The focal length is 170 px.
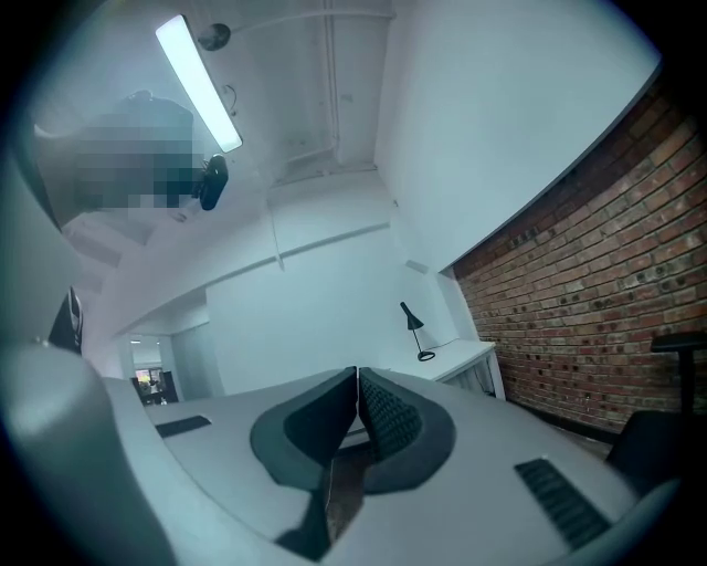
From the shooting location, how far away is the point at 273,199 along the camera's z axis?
5.546ft

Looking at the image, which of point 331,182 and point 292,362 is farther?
point 331,182

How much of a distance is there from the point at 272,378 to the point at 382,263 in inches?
57.86

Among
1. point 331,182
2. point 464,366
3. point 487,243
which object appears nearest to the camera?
point 464,366

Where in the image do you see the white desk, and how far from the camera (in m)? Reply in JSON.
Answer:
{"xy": [464, 355], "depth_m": 0.918}

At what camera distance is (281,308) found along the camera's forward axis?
4.720 feet

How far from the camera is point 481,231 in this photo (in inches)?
32.85

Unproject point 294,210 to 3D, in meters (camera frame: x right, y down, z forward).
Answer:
(-0.711, -0.802, 1.653)

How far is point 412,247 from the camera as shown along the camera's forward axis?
1.472 metres

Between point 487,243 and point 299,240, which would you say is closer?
point 487,243

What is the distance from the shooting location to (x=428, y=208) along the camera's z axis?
4.064 ft

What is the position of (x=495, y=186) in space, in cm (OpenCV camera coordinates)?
(67.7, -49.3, 62.9)

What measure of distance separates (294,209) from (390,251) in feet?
3.693

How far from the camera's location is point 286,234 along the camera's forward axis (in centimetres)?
157.5

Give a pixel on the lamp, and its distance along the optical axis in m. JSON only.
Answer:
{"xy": [414, 327], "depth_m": 1.212}

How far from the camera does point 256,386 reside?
4.088 ft

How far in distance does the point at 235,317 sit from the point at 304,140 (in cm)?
191.7

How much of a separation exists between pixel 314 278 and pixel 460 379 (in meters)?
1.633

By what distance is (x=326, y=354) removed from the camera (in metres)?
1.348
